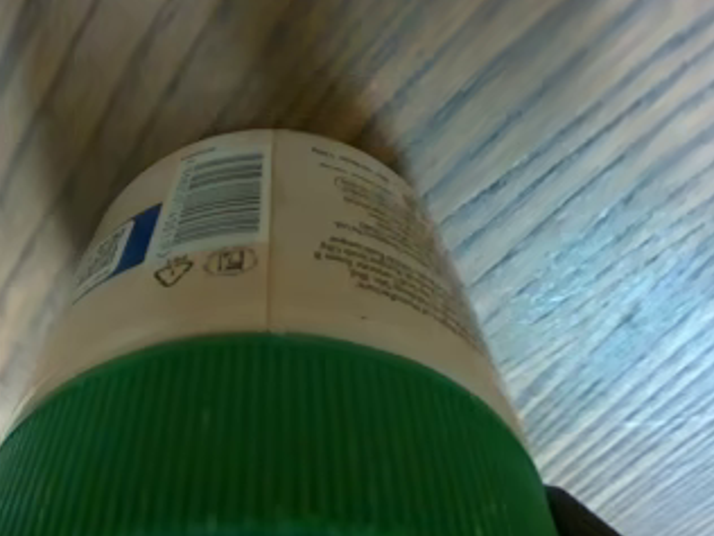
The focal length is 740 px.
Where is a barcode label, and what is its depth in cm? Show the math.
Location: (215, 206)
Opposite edges: (165, 208), (267, 190)
Size in the image = √((267 − 165)² + (208 − 190)²) = 104 px
Actual size ≈ 1.5 cm
Depth = focal length × actual size ÷ size in the image = 740 × 1.5 ÷ 104 = 10.7 cm
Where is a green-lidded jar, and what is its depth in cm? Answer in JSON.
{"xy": [260, 505], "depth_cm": 5.7}
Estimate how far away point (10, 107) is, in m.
0.132
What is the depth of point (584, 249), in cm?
14.3
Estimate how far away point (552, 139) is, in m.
0.132
